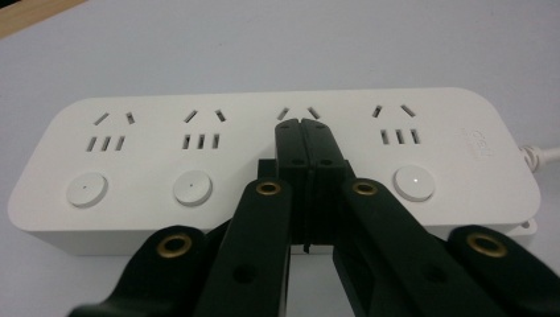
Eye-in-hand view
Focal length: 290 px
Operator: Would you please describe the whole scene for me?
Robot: A white electrical device with several sockets and round buttons lies across a pale, plain surface, with a white cable coming from its right end. In the foreground, a black gripper with brass-coloured rings at its joints reaches towards it and hides part of it. A light brown strip is visible in the top left corner.
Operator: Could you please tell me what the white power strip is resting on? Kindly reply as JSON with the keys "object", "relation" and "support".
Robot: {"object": "white power strip", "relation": "on", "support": "pale, plain surface"}
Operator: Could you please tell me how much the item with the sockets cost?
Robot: Sorry, the photo can't show its price.
